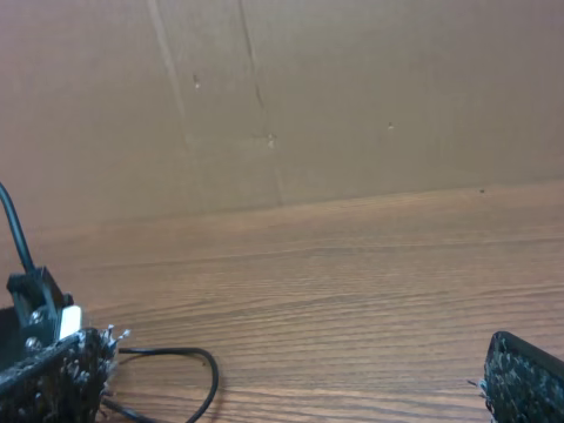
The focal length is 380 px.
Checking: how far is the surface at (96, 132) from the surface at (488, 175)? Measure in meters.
0.660 m
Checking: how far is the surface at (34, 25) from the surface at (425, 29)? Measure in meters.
0.611 m
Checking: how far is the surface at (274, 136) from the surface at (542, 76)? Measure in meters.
0.390 m
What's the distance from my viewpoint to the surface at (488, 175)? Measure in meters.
0.565 m
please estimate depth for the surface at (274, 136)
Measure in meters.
0.618 m
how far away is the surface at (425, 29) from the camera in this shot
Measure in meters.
0.504 m
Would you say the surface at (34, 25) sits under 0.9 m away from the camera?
yes
